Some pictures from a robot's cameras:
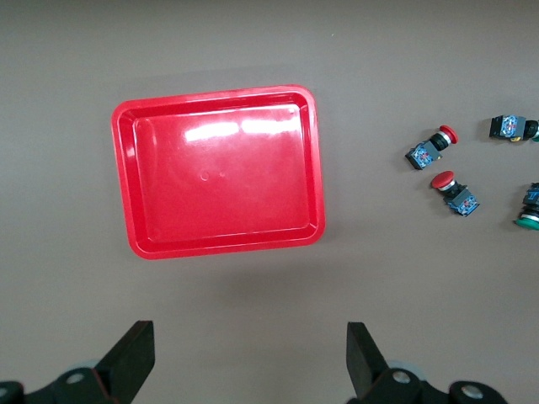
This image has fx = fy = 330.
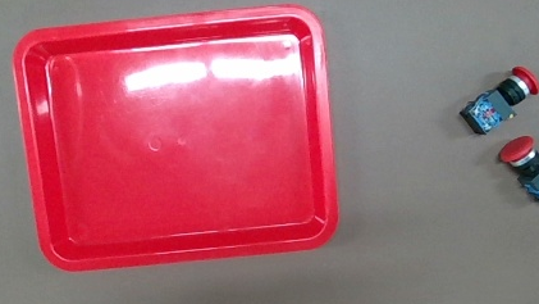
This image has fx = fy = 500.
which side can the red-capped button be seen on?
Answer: Right.
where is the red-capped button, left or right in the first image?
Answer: Right.
